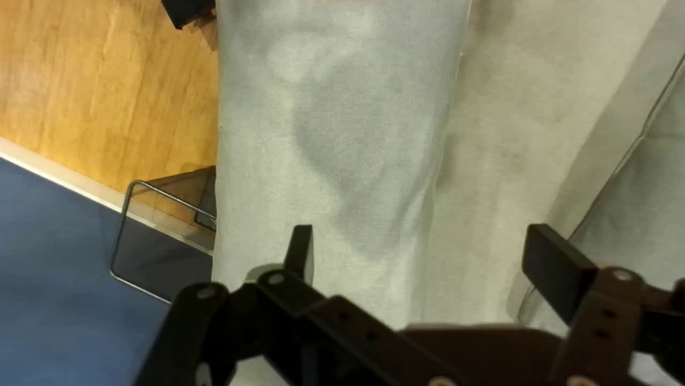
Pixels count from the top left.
> How far is pixel (427,145) from me, looking through this camera?
461 millimeters
> Need depth of pixel (535,296) from the camera.
677 millimeters
> pixel (610,61) vs pixel (439,356), which is further away
pixel (610,61)
> How far off is pixel (60,91) from whoever took this picture?
1225 millimeters
> What's the distance from my viewpoint to pixel (601,197)?
649 millimeters
> What's the camera depth reading for pixel (188,289)?
108 millimeters
